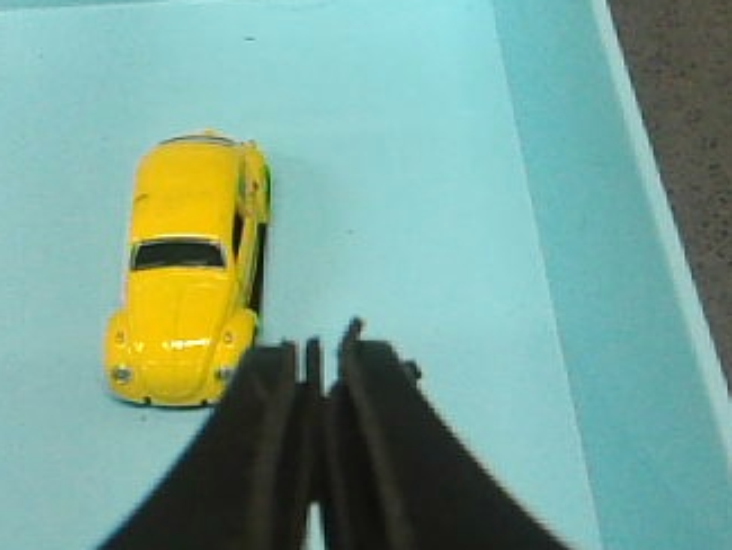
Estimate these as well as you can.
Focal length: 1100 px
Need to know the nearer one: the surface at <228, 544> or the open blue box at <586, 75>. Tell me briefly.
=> The surface at <228, 544> is nearer the lens.
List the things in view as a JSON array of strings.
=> ["yellow toy car", "light turquoise box", "black gripper fingers", "dark speckled surface"]
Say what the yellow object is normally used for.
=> It is normally used for playing with or for displaying as a model.
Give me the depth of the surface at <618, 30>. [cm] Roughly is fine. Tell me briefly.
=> Looks like 46 cm.
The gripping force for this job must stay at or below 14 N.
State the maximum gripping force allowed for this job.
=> The maximum gripping force allowed is 14 N.
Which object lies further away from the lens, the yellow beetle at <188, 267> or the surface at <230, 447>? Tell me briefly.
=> the yellow beetle at <188, 267>
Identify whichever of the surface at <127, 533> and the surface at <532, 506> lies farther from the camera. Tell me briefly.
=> The surface at <532, 506> is deeper.
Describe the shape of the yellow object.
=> It is longer than it is wide, with a rounded body and curved bulges at its front corners.
